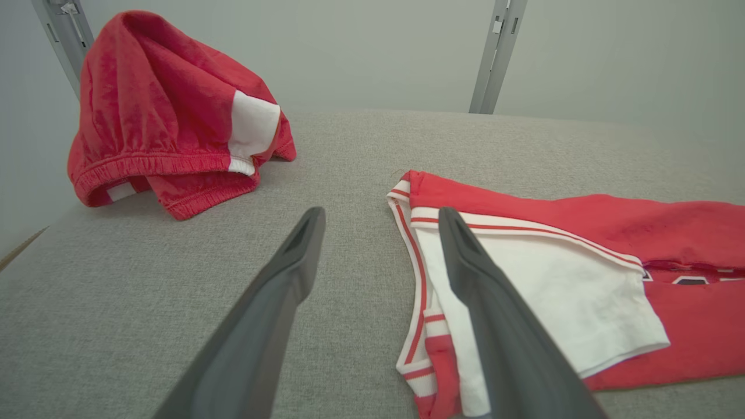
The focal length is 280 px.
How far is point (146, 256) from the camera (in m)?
0.215
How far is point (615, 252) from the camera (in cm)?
19.6
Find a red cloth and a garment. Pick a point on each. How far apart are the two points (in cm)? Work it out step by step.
Red cloth: at (684, 236), depth ≈ 23.0 cm
Garment: at (184, 125), depth ≈ 23.2 cm
Gap across the image ≈ 43.4 cm
Depth gap = 23.2 − 23.0 = 0.2 cm
Straight-line distance = √(gap across the image² + depth gap²) = √(43.4² + 0.2²) = 43.4 cm
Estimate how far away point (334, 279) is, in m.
0.208
